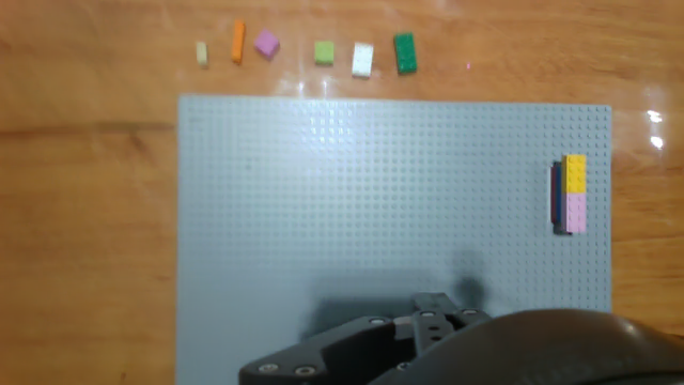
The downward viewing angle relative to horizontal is 87°.
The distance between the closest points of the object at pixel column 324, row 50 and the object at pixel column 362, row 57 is 17 millimeters.
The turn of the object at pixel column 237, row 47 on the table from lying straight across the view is 82°.
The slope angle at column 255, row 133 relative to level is 0°.
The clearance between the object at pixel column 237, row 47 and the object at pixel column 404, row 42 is 127 millimeters.
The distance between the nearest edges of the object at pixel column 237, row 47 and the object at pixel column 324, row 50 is 60 millimeters.
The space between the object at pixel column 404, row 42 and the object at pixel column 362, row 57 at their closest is 19 millimeters.
